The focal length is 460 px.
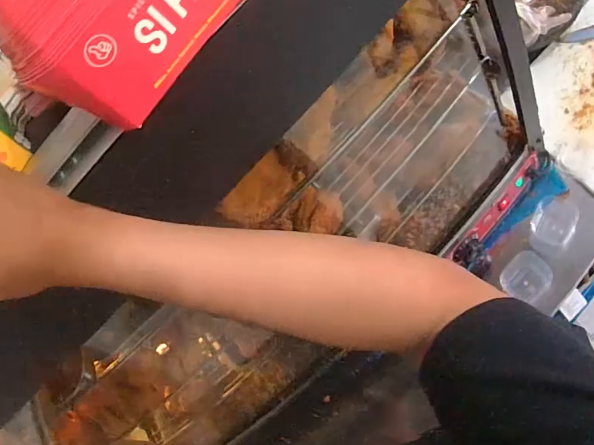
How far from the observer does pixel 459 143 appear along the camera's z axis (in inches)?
27.82

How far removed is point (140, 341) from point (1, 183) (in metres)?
0.33

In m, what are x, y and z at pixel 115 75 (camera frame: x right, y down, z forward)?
(-0.091, -0.072, 0.210)

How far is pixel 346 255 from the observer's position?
0.28 m

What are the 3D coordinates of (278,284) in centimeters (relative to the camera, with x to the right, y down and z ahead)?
(-1.1, 3.7, 27.8)

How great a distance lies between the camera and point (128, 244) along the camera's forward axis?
0.891 ft

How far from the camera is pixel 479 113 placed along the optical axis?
2.305ft

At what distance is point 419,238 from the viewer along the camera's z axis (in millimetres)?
709

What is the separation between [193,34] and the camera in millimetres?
226

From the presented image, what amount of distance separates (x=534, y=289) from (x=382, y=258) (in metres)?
0.53

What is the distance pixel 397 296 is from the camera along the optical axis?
0.28m

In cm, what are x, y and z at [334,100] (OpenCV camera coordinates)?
(3.9, -12.3, 45.7)

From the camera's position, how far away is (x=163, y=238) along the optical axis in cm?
28.0

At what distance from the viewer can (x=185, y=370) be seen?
1.932 ft
